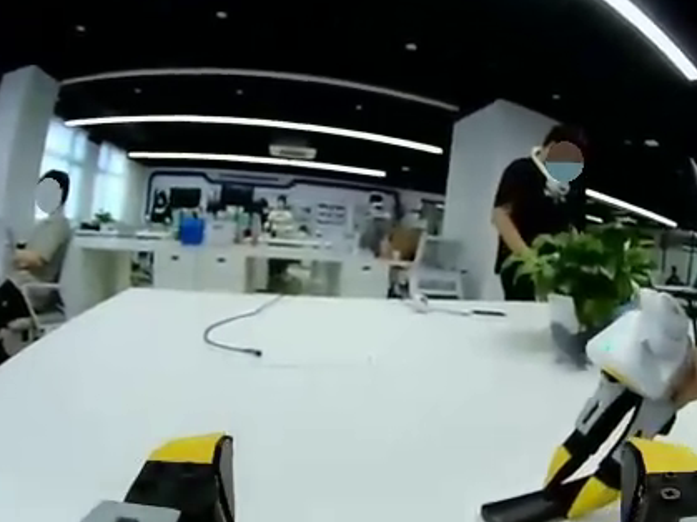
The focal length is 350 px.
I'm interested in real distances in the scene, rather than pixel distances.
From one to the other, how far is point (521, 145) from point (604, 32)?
1.484 meters

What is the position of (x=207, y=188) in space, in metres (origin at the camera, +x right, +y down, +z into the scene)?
(-2.271, -1.109, 5.171)

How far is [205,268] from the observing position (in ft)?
8.097

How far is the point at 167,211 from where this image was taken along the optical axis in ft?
15.822

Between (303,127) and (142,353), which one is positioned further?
(303,127)

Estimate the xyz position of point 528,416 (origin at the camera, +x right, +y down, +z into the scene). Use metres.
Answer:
(0.237, 0.218, 0.405)

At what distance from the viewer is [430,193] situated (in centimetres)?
519.3

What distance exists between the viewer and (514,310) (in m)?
1.129

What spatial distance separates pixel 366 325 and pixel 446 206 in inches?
125.07

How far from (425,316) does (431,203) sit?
4.435 metres

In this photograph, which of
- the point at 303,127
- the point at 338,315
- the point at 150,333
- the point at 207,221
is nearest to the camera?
the point at 150,333

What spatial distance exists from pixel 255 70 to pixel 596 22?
3200 mm

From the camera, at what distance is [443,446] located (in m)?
0.351

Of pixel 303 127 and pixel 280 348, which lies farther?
pixel 303 127

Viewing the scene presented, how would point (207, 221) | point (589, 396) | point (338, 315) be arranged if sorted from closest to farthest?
1. point (589, 396)
2. point (338, 315)
3. point (207, 221)

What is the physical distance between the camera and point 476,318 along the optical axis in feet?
3.252

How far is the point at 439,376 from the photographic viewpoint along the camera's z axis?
0.556 m

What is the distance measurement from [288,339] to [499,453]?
18.87 inches

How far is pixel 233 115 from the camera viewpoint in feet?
14.749

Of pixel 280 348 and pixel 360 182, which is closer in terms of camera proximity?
pixel 280 348

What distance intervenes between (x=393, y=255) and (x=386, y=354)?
2268mm

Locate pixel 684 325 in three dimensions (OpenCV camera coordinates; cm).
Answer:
(23.5, 4.7, 16.2)

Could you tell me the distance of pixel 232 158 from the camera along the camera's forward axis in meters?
5.193
